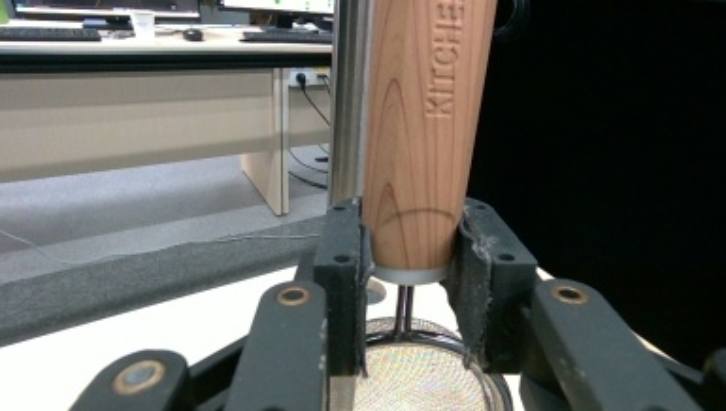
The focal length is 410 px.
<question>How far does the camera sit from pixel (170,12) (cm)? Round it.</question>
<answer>From the lens, pixel (170,12) is about 172cm away.</answer>
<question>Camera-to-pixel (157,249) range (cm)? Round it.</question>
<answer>From the lens, pixel (157,249) is about 159cm away.</answer>
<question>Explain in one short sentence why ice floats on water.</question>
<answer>Ice floats because it is less dense than liquid water.</answer>
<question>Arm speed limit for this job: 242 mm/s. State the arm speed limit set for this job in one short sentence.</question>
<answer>The arm speed limit is 242 mm/s.</answer>
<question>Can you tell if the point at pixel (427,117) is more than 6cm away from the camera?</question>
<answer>yep</answer>
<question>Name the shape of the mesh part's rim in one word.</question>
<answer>Round</answer>
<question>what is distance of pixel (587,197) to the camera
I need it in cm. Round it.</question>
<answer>Pixel (587,197) appears at a camera distance of 102cm.</answer>
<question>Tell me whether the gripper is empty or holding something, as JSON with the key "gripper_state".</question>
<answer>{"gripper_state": "holding something"}</answer>
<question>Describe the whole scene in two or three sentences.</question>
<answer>A black two-fingered gripper holds a tool with a wood-grain handle and a wire mesh end above a white surface. In the background there is a pale desk with computer equipment and a white cup on it, standing on a grey floor. The right side of the view is mostly black.</answer>
